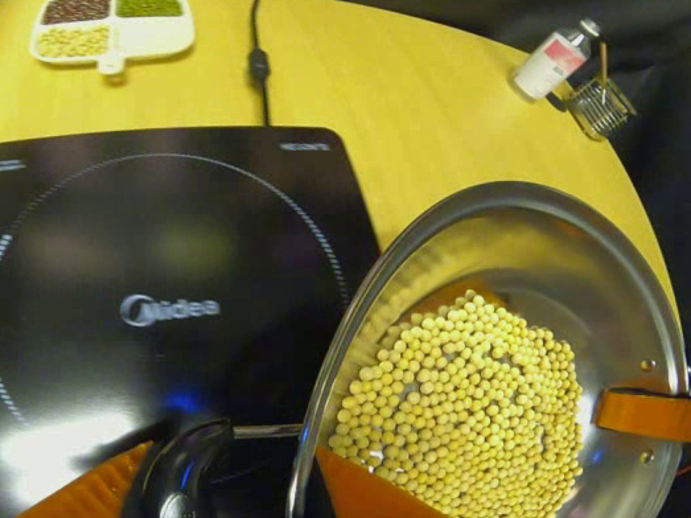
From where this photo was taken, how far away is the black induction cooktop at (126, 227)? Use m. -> roughly 0.203 m
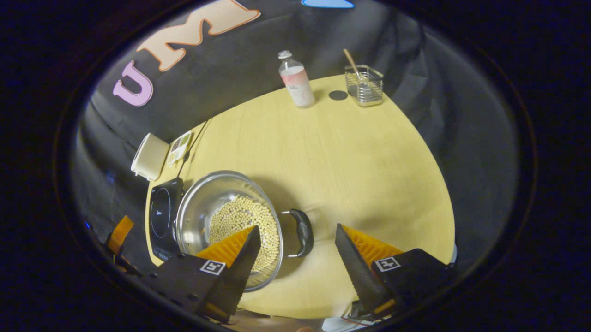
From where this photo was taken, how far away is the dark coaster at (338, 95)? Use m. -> roughly 0.364 m
